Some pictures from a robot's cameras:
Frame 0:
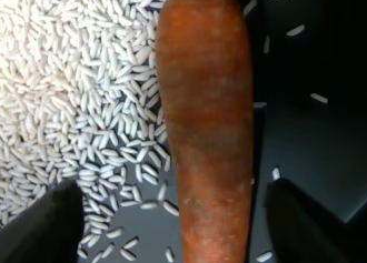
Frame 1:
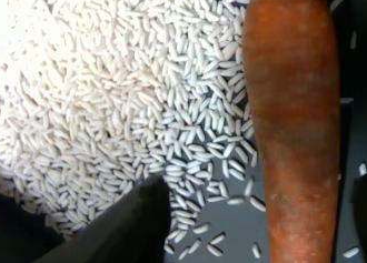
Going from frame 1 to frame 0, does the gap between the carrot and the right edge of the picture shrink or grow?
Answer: grow
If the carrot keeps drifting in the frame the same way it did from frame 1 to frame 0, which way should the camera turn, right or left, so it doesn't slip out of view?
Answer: left
